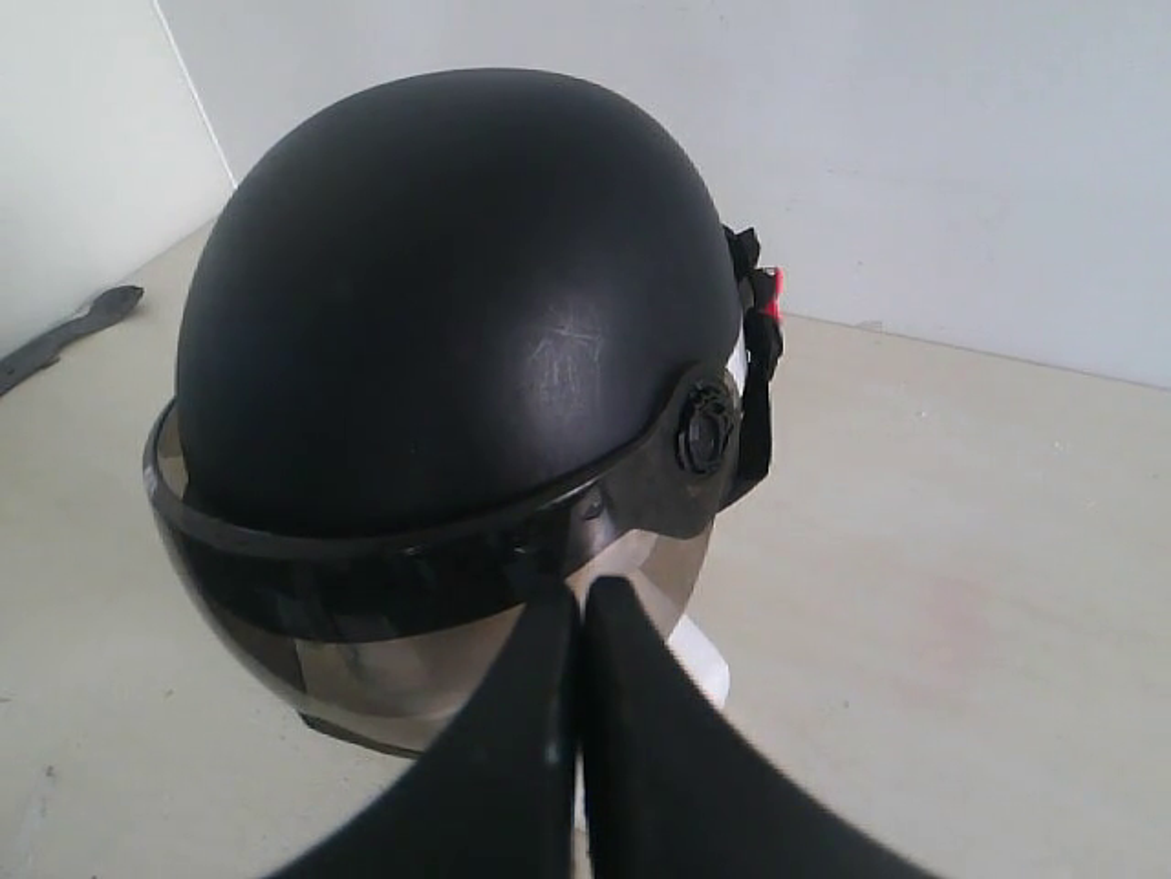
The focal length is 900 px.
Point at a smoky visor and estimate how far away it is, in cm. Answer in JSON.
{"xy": [376, 632], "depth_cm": 28.6}
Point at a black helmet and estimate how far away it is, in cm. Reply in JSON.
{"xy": [469, 383], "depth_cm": 26.8}
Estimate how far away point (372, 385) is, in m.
0.271
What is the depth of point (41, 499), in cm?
81.9
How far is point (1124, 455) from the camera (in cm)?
66.4
